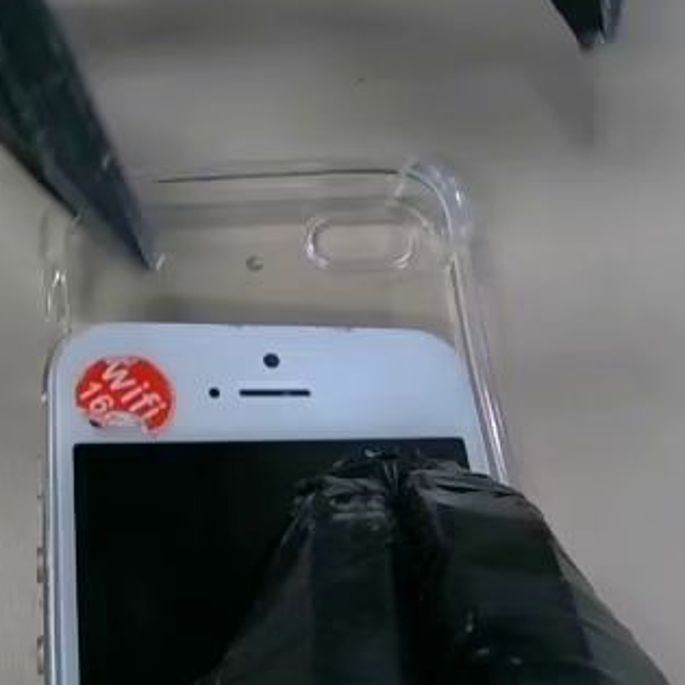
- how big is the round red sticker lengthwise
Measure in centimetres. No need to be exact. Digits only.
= 1
